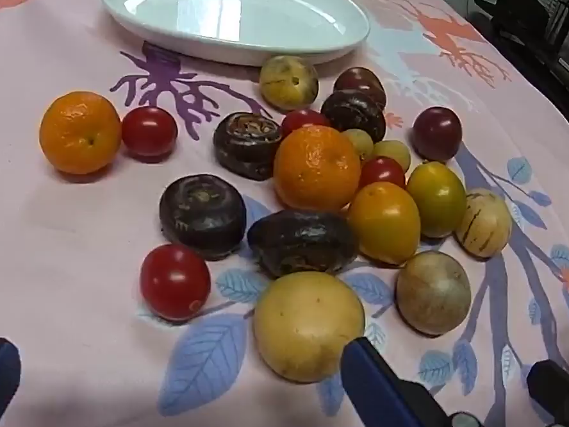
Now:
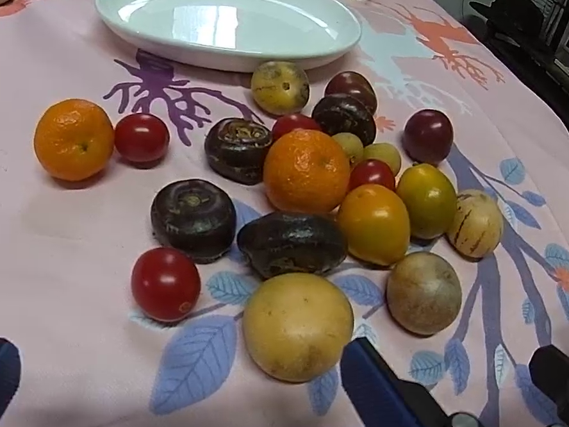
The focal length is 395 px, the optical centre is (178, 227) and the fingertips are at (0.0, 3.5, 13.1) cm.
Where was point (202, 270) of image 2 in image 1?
[212, 268]
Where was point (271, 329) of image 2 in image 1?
[283, 329]
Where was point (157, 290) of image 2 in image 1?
[167, 288]
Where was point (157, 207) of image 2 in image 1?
[166, 202]
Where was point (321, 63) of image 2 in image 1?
[330, 58]
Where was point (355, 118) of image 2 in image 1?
[366, 114]
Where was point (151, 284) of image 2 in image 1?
[160, 282]
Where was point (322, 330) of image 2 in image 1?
[334, 330]
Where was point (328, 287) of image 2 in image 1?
[339, 286]
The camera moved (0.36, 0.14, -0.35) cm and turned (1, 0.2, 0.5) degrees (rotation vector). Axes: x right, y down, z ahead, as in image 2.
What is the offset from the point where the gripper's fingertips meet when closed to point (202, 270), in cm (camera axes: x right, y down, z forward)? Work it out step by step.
Match in image 1: (212, 268)
Lens distortion: small
Corrected for the turn = (212, 268) rotated by (-1, -0.2, -0.5) degrees = (211, 275)
Parallax in x = 211 - 202 = 9 px, too small to triangulate
Depth: about 18.7 cm
Right of the camera = (x - centre x) * depth / focal length = (202 - 178) * 18.7 / 395 = 1.1 cm
Down from the camera = (y - centre y) * depth / focal length = (270 - 227) * 18.7 / 395 = 2.0 cm
From the fingertips = (right, down, depth) - fingertips = (1.1, 2.0, 18.7) - (0.0, 3.5, 13.1) = (1.1, -1.5, 5.6) cm
If I closed now, would that point be between the fingertips? no
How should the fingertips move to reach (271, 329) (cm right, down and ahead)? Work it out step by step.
Match in image 1: (283, 329)
Lens distortion: too large to triangulate
Depth: about 14.2 cm
Right of the camera: about 3.5 cm
Down from the camera: about 3.8 cm
From the fingertips = (right, down, depth) - fingertips = (3.5, 3.8, 14.2) - (0.0, 3.5, 13.1) = (3.5, 0.3, 1.1) cm
If I closed now, would that point be between the fingertips? maybe
